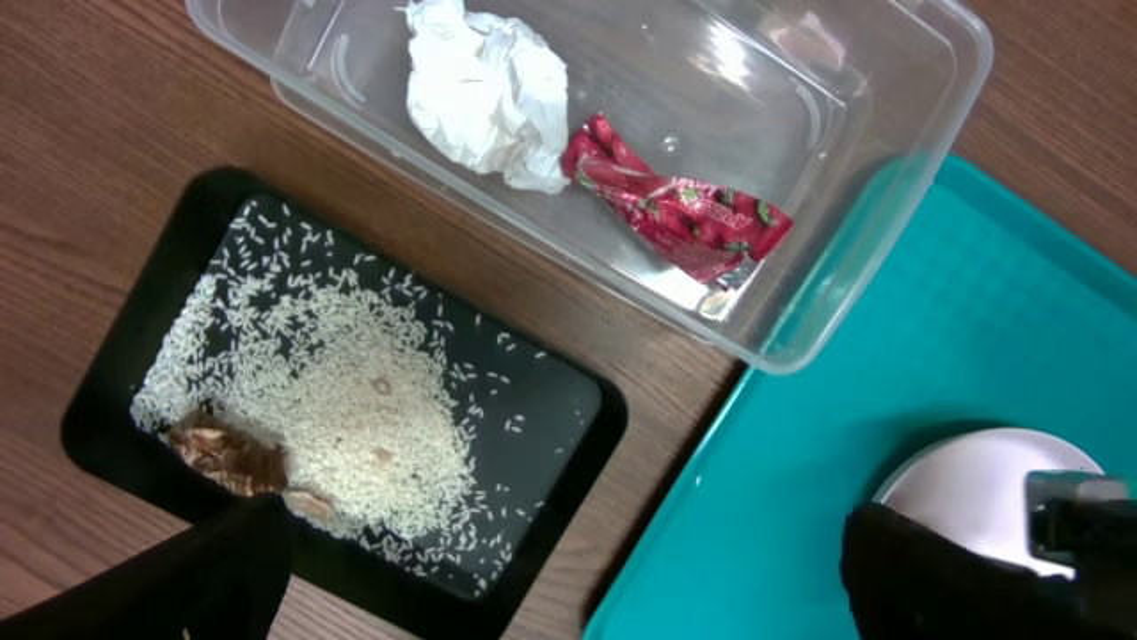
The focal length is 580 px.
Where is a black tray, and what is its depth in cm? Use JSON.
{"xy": [107, 392], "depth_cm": 34.1}
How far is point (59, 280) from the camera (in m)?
0.337
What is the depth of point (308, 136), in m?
0.338
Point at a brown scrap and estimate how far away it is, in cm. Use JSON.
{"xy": [233, 452], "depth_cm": 33.9}
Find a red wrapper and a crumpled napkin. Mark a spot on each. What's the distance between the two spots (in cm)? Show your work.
Red wrapper: at (675, 200), depth ≈ 31.7 cm
Crumpled napkin: at (482, 89), depth ≈ 30.4 cm
Difference in the image plane ≈ 11.8 cm
Depth difference = 31.7 − 30.4 = 1.3 cm
Distance = √(difference in the image plane² + depth difference²) = √(11.8² + 1.3²) = 11.9 cm
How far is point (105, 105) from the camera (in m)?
0.330
